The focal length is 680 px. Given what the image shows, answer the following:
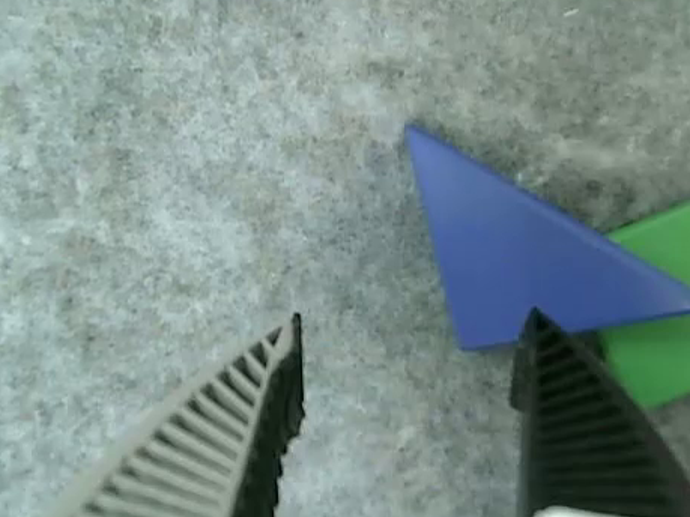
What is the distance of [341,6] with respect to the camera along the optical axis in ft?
0.484

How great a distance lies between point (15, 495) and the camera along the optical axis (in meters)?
0.158

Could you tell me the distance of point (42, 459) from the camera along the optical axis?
157 mm

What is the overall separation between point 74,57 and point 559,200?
0.365 feet

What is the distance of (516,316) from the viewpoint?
0.433ft

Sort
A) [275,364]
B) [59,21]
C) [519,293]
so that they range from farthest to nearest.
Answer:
[59,21] > [519,293] > [275,364]

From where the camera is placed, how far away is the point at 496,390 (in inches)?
5.81

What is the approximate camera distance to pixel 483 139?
14.6 centimetres

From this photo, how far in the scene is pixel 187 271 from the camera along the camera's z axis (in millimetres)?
152

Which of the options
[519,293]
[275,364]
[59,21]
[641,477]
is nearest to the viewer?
[641,477]

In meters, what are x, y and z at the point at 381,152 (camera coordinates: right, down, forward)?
(0.008, -0.023, 0.148)

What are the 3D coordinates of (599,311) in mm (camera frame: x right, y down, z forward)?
(48, 10, 126)

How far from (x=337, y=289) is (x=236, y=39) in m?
0.059

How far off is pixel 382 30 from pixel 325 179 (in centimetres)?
3.5

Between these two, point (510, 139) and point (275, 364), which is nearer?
point (275, 364)

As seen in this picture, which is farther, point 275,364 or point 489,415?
point 489,415

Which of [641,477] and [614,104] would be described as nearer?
[641,477]

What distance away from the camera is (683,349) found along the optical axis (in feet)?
0.437

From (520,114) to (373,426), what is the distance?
75 mm

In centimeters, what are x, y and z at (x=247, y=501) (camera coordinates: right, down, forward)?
(-1.2, 3.1, 8.7)

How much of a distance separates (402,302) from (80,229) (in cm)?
7.3

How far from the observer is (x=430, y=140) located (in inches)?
5.48

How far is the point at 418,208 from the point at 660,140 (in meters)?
0.054
